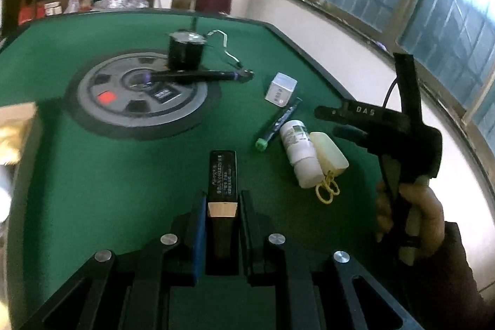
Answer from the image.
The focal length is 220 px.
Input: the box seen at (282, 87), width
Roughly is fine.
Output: 4 cm
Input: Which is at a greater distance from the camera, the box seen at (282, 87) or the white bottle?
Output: The box
